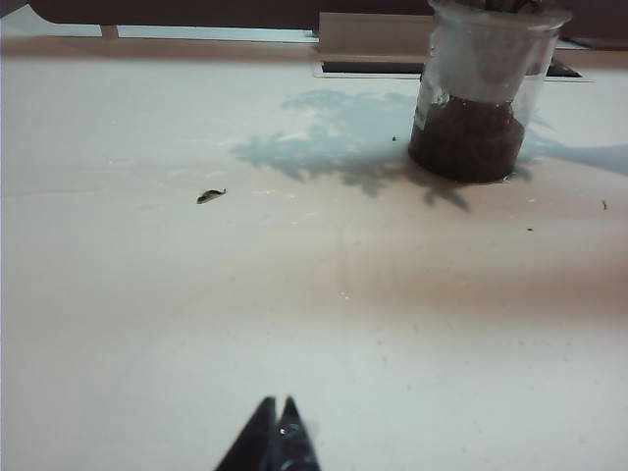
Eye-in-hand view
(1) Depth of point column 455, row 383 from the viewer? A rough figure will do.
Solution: About 0.24 m.
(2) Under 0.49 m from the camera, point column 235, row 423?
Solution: yes
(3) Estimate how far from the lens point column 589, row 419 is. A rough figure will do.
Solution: Its depth is about 0.23 m.
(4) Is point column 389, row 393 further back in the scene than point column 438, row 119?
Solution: no
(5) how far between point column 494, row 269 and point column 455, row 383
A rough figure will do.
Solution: Approximately 0.10 m.
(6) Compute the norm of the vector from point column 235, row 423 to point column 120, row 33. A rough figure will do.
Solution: Estimated: 0.69 m.
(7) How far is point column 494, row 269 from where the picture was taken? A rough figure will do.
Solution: Estimated at 0.32 m.
